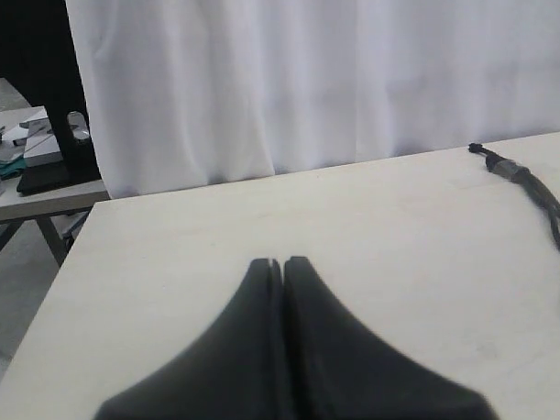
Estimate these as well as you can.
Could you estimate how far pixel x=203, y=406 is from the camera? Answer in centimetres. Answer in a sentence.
Pixel x=203, y=406 is at a depth of 6 centimetres.
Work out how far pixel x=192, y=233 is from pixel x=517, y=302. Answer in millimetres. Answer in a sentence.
As the crow flies, pixel x=192, y=233 to pixel x=517, y=302 is 365 millimetres.
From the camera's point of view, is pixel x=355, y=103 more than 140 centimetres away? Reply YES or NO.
NO
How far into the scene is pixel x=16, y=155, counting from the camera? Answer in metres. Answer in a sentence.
The depth of pixel x=16, y=155 is 0.94 metres.
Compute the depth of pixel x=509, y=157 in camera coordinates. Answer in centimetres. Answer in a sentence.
Pixel x=509, y=157 lies at roughly 67 centimetres from the camera.
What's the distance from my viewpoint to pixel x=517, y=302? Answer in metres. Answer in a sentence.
Relative to the camera, pixel x=517, y=302 sits at a depth of 0.41 metres.
